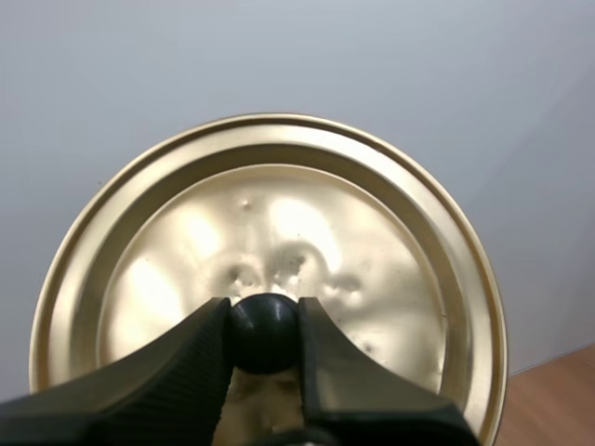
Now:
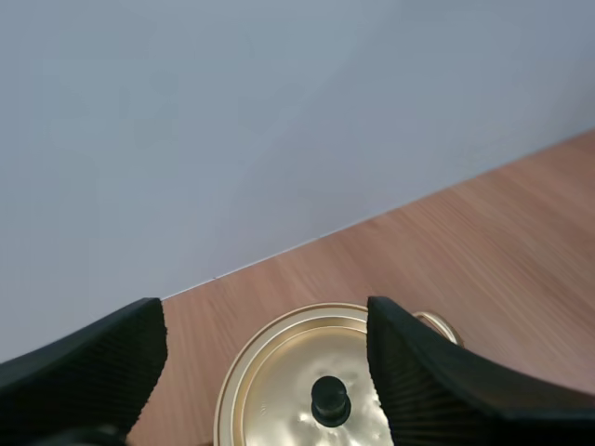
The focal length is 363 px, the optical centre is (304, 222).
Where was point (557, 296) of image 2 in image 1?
out of view
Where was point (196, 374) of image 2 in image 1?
out of view
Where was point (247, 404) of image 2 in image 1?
out of view
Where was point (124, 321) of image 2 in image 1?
on the gripper
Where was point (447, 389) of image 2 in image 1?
on the gripper
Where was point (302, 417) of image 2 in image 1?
out of view
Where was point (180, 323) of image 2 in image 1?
out of view
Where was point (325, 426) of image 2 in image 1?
out of view
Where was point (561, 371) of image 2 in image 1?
out of view
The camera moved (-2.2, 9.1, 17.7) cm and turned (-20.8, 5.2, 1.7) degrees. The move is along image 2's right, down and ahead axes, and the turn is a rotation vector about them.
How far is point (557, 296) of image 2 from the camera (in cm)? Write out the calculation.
Same point in image 1: out of view, so can't triangulate
Estimated depth ≈ 38.5 cm
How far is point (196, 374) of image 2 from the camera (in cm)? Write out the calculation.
Same point in image 1: out of view, so can't triangulate
Estimated depth ≈ 37.4 cm
